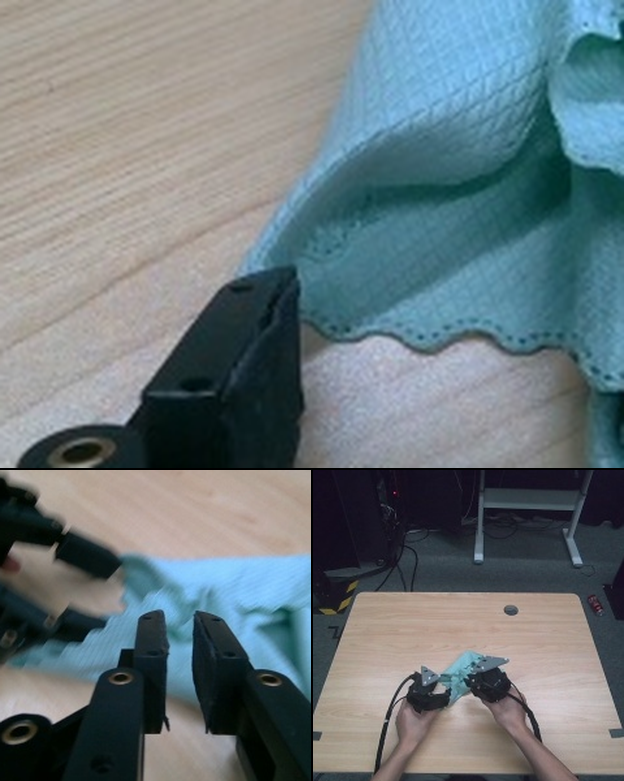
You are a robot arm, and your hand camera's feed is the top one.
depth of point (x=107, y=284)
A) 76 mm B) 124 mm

B)

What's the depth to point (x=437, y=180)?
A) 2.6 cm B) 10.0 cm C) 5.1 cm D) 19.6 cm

B)

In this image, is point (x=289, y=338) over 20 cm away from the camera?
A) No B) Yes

A)

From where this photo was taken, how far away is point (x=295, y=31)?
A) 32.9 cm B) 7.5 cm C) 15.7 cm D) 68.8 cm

C)

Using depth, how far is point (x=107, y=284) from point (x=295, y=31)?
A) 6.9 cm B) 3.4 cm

A)

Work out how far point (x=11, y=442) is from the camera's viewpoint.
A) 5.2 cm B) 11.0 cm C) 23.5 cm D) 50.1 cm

B)

